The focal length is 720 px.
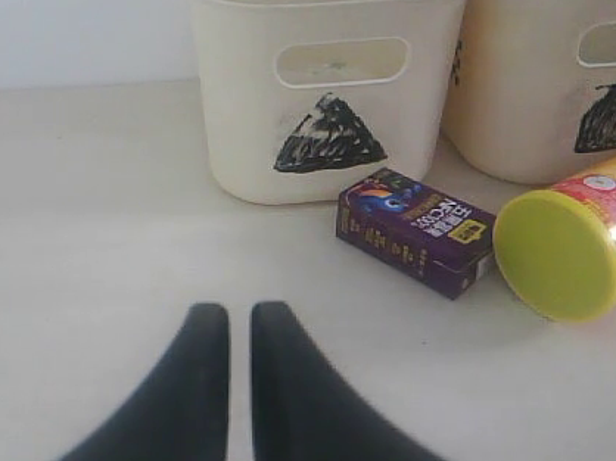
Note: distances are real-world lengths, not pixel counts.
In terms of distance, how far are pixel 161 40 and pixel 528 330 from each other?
1.353 feet

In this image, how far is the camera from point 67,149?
548mm

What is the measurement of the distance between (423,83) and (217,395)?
38.4 centimetres

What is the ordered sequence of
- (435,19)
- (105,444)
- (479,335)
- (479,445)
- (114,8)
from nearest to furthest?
(105,444)
(479,445)
(479,335)
(435,19)
(114,8)

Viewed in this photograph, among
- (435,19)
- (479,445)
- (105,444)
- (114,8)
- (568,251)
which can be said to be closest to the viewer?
(105,444)

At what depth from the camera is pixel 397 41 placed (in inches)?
18.15

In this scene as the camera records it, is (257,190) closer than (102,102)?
Yes

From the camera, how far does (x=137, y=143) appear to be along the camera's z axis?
55.7 centimetres

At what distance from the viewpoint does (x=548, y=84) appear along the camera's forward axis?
18.02 inches

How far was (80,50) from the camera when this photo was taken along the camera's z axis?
0.63 metres

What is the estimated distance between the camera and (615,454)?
1.089 feet

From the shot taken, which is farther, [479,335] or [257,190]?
[257,190]

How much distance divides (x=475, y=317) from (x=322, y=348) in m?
0.09

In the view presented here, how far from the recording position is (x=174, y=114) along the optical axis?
60.2cm

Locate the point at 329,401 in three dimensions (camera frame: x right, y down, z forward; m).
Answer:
(0.002, 0.019, 0.085)

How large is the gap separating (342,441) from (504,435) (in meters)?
0.28

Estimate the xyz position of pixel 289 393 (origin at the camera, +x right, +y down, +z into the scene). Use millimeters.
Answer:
(-2, 19, 86)

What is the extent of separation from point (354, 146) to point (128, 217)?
0.507 ft

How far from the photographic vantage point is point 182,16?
0.63 meters

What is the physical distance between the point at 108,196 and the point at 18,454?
0.21 m

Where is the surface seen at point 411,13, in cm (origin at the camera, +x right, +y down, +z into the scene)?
(5.8, -12.1, 40.7)

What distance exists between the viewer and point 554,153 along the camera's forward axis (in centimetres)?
49.1
